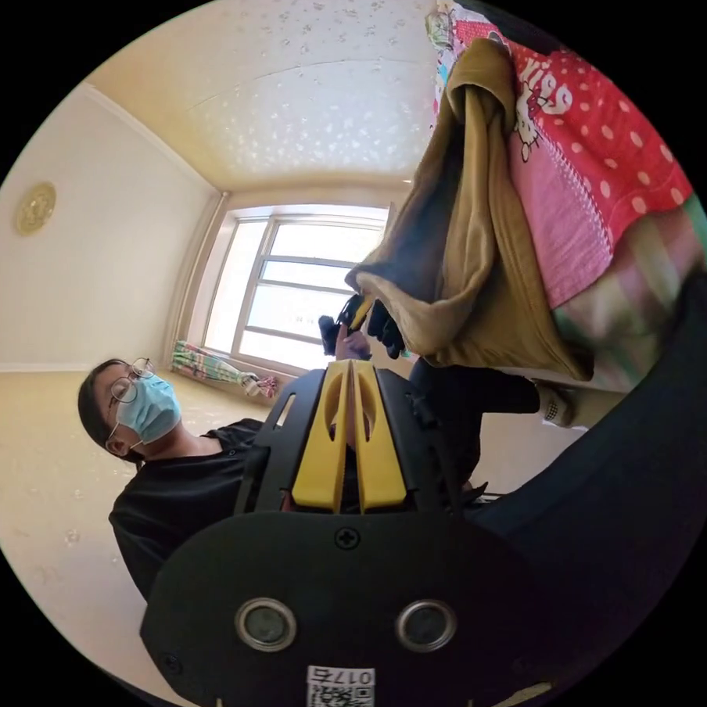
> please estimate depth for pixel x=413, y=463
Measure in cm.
6.5 cm.
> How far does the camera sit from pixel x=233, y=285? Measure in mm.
2301 mm.
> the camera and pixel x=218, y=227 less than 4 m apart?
Yep.
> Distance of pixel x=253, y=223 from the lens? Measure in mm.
2295 mm.
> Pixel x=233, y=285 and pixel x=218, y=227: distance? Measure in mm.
774 mm.
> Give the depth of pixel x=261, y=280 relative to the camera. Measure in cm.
216.9 cm.
